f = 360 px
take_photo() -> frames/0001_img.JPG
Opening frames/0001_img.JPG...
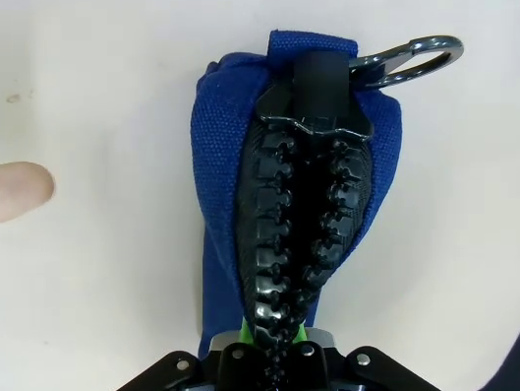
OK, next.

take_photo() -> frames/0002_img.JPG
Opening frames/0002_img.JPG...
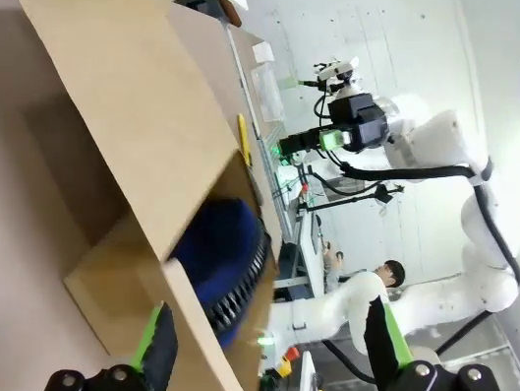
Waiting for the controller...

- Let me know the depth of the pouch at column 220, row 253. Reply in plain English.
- About 31.1 cm.
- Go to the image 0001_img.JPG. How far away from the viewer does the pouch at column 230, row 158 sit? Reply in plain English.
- Estimated at 9.6 cm.
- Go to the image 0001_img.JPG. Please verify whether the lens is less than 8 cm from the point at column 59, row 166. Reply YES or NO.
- NO.
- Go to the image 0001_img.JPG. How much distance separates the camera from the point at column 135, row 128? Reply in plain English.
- That's 18.0 cm.
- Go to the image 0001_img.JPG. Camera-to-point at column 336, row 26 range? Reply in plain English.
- I'd estimate 16.9 cm.
